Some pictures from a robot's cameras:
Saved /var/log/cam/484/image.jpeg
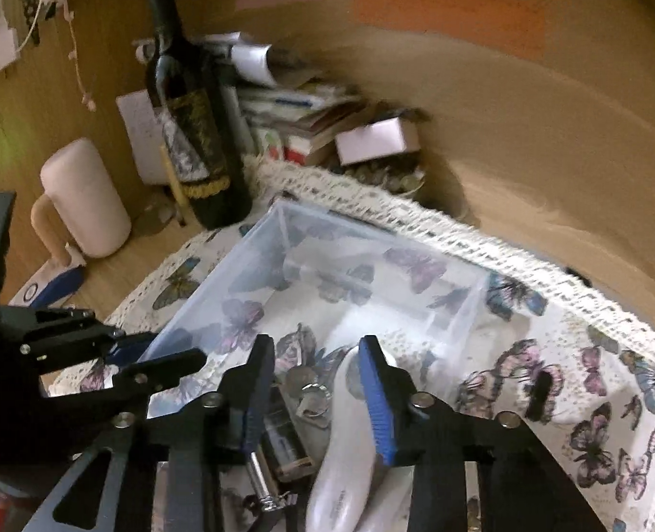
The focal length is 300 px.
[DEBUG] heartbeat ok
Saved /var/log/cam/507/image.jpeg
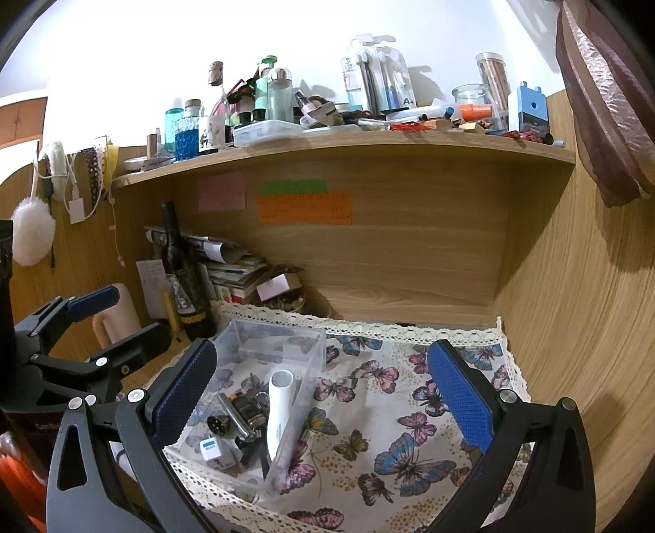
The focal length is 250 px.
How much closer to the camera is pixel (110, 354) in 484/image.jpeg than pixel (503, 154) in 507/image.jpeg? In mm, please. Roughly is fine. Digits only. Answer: 90
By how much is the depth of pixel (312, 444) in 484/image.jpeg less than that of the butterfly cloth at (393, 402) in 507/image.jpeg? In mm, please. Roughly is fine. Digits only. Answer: 149
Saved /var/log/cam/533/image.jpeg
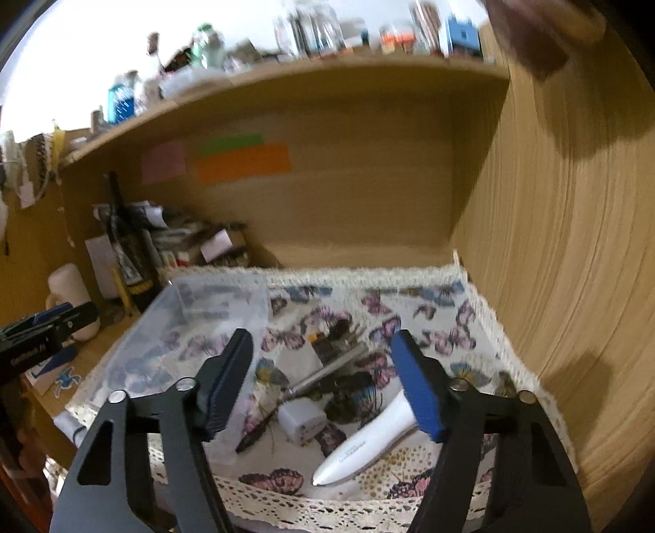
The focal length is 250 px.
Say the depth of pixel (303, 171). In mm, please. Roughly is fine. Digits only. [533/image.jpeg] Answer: 455
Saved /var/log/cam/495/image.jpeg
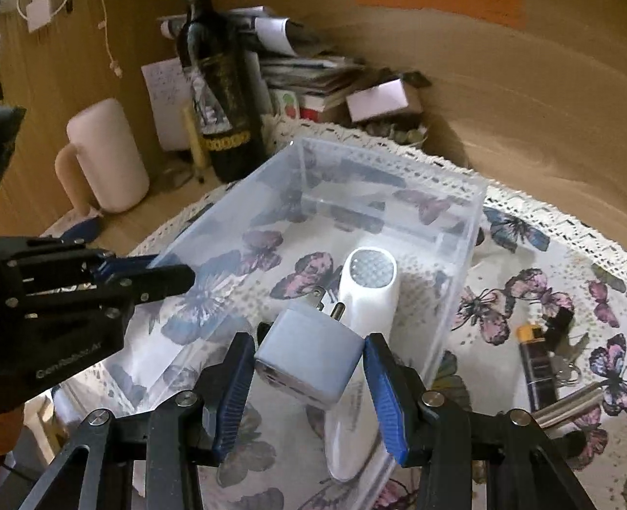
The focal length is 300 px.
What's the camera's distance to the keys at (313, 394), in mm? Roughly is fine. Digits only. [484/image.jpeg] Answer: 195
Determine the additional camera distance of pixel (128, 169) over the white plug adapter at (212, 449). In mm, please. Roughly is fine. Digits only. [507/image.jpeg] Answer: 166
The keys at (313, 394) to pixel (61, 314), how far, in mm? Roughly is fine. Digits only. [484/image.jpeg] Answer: 179
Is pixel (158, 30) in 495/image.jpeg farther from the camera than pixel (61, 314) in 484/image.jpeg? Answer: yep
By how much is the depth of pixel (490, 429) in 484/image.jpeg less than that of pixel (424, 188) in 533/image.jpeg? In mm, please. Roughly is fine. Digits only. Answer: 376
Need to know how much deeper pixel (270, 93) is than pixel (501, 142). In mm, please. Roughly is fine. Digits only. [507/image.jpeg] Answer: 152
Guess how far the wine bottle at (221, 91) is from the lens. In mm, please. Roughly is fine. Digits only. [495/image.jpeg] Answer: 280
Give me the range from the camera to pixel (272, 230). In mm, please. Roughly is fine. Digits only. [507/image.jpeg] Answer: 545
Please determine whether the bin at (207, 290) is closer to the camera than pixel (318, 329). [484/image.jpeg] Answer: yep
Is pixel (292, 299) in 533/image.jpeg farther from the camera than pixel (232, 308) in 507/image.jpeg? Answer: nope
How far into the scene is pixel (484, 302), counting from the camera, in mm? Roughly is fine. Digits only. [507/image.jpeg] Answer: 455
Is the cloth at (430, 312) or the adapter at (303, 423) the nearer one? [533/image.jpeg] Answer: adapter
